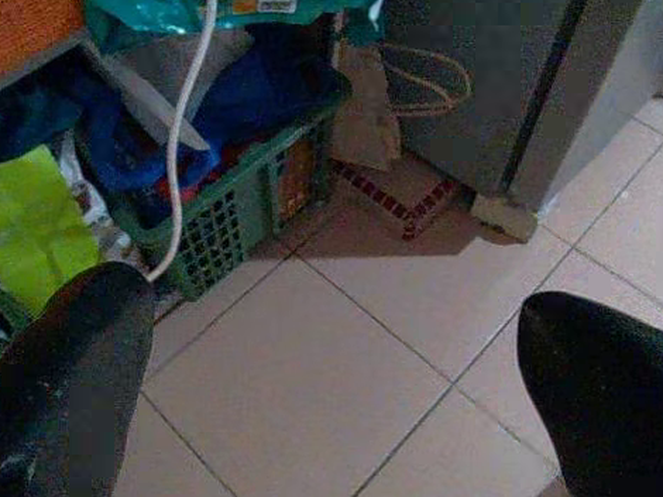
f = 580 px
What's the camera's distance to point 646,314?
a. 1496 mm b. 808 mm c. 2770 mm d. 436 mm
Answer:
b
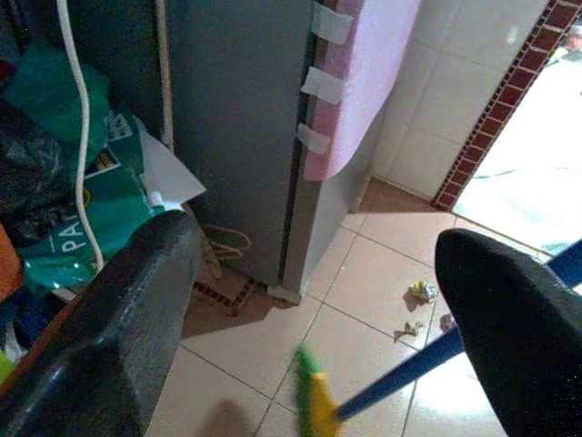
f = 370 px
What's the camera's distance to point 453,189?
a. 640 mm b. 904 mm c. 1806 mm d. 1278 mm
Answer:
d
